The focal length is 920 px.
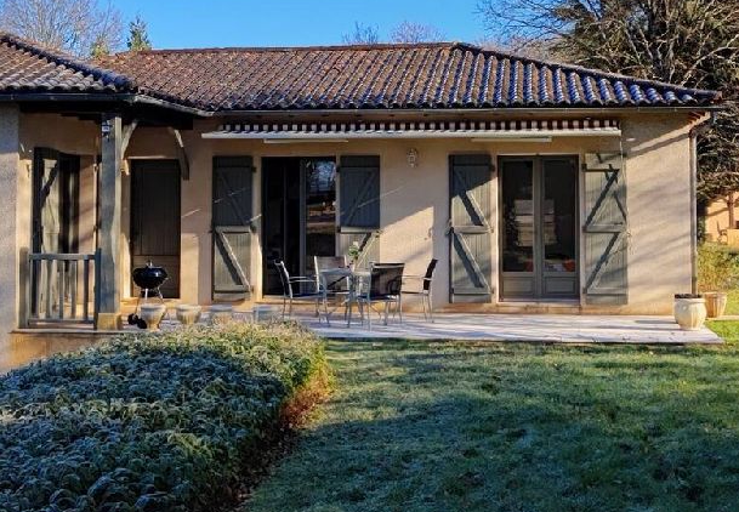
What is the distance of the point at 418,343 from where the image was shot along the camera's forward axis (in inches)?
524

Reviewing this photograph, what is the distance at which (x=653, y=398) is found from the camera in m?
9.76

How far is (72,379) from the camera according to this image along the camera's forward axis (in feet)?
27.8

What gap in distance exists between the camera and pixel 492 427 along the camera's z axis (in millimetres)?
8954

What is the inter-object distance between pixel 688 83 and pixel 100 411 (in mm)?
23588

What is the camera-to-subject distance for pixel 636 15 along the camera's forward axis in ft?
89.9

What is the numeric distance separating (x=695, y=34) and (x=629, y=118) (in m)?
12.1

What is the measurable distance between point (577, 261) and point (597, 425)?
842 centimetres

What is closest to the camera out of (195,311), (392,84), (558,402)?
(558,402)

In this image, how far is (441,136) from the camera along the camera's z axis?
15.9m

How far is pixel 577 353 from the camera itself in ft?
41.3

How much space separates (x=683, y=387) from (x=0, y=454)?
7.00 meters

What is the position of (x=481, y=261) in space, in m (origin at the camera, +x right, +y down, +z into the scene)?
(1.96, 0.06, 16.73)

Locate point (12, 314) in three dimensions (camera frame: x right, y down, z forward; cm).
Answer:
(-535, 87, 1365)

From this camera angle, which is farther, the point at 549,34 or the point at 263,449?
the point at 549,34

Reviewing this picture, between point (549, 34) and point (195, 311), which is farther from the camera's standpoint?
point (549, 34)

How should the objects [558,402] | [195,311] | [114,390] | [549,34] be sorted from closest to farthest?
[114,390]
[558,402]
[195,311]
[549,34]

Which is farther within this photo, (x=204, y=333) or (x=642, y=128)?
(x=642, y=128)

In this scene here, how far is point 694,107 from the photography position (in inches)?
616

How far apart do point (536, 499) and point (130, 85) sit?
27.1 ft

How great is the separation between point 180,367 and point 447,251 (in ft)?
28.6

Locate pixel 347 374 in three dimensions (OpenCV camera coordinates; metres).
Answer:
(-0.28, 1.40, 11.38)

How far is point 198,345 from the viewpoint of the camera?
974cm
